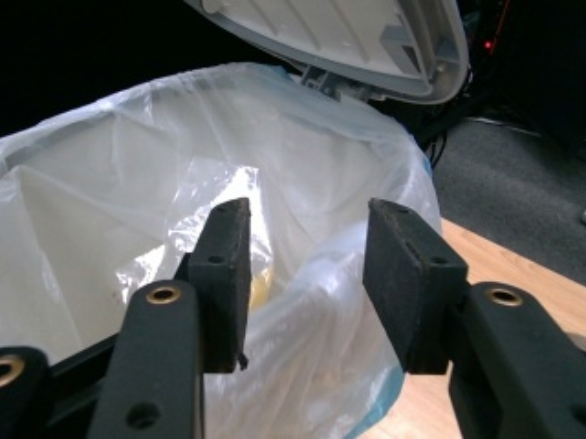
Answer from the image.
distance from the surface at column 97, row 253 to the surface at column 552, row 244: 138 cm
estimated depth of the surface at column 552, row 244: 127 cm
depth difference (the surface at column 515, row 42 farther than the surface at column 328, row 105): 142 cm
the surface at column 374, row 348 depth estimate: 17 cm
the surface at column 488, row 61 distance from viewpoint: 169 cm
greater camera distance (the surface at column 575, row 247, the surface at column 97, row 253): the surface at column 575, row 247
